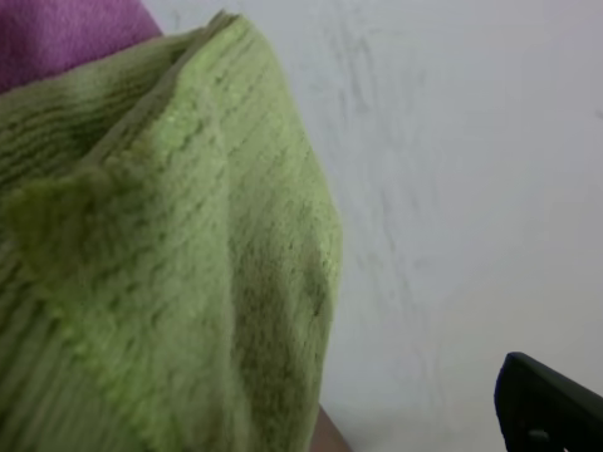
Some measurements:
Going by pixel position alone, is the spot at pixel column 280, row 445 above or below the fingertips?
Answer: below
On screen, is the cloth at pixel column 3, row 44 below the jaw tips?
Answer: no
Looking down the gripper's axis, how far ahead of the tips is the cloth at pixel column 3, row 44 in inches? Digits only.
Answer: 1.2
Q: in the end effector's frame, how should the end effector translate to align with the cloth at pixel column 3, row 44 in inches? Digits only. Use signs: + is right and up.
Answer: [-2.7, 2.7]
